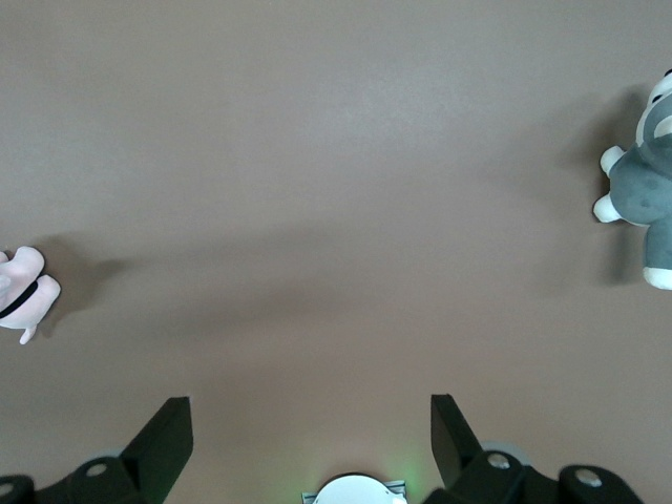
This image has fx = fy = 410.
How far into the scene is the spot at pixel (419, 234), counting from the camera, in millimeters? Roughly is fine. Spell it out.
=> six hundred twenty-five millimetres
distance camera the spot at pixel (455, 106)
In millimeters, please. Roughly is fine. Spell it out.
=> five hundred eighty-four millimetres
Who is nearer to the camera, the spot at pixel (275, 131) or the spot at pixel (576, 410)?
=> the spot at pixel (275, 131)
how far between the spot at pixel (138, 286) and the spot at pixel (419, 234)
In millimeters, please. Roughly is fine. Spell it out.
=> four hundred forty-seven millimetres
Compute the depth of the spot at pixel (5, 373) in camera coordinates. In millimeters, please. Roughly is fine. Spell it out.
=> six hundred sixty-eight millimetres
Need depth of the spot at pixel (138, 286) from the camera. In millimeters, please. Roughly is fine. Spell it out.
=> six hundred thirty-seven millimetres
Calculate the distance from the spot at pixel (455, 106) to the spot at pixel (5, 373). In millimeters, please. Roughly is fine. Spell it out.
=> eight hundred thirty-three millimetres
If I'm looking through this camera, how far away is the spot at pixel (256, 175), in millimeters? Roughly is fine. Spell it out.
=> six hundred two millimetres
